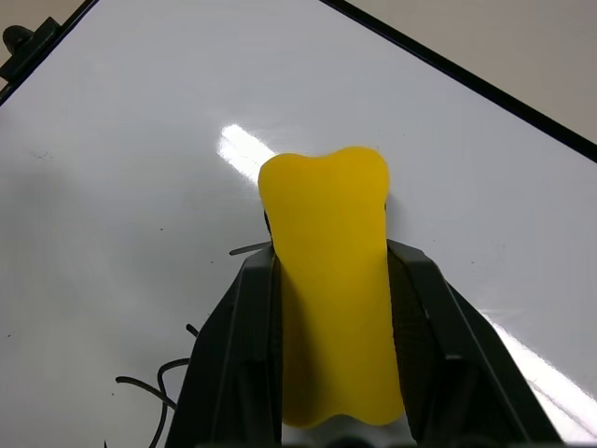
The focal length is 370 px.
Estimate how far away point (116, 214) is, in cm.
13.2
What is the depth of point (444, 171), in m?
0.119
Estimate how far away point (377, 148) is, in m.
0.123
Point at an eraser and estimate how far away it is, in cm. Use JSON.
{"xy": [328, 279], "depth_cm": 8.8}
